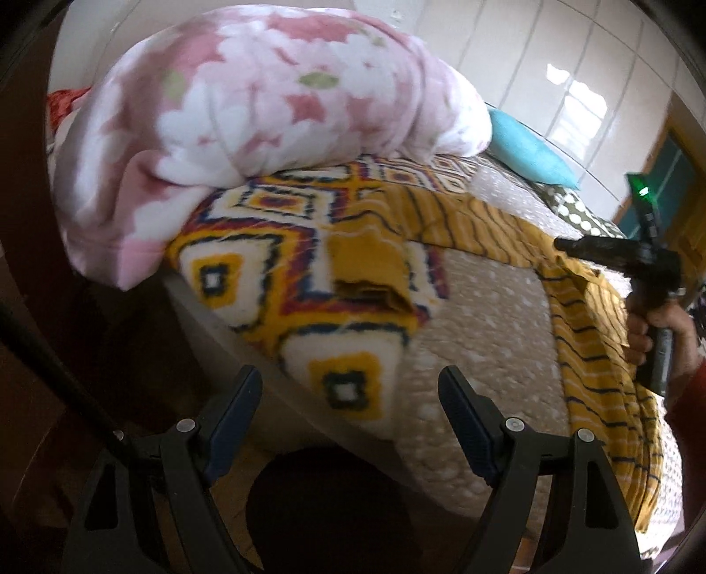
Could you estimate how far the spot at (x=546, y=239) is from the camera? Answer: Around 42.5 cm
Out of the spot at (x=268, y=171) and the spot at (x=566, y=426), which one is the farther away? Answer: The spot at (x=268, y=171)
Depth estimate for the spot at (x=232, y=134), please. Answer: Around 21.0 cm
Looking at this photo, would you say the spot at (x=376, y=359) is nearer to the camera than the spot at (x=440, y=83)? Answer yes or no. Answer: Yes
